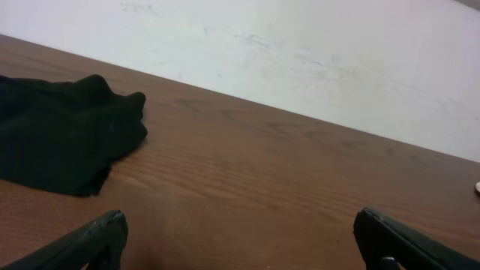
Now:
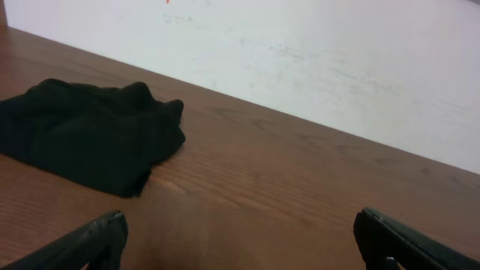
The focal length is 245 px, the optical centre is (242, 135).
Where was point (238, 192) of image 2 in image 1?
[205, 183]
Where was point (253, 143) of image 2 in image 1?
[222, 133]
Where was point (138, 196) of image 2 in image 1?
[96, 194]
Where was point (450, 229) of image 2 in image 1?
[410, 203]
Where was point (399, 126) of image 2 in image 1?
[364, 109]
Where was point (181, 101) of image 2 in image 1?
[142, 94]
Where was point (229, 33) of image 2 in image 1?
[191, 21]
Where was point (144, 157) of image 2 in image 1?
[101, 153]
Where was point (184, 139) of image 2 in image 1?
[146, 133]
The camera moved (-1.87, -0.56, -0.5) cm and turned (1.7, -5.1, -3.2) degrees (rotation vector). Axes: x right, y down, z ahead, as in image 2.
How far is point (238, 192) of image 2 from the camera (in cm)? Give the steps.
Same point in image 1: (205, 183)
Lens distortion: small
With the camera's turn undone = (205, 183) rotated by (-1.7, 5.1, 3.2) degrees = (224, 189)
Shift in x = 224 - 238 = -14 px
Pixels from centre = 224 - 242 = -18 px
Depth = (focal length · move right - pixels from centre · move ahead) / shift = (245 · (-1.87) - (-18) · (-0.5)) / (-14) = (-458.15 - 9) / (-14) = -467.15 / (-14) = 33.4 cm
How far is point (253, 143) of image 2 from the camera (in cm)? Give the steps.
Same point in image 1: (222, 133)
Lens distortion: small
With the camera's turn undone = (222, 133) rotated by (-1.7, 5.1, 3.2) degrees = (244, 140)
Shift in x = 244 - 253 = -9 px, too small to triangulate
Estimated depth ≈ 46.0 cm
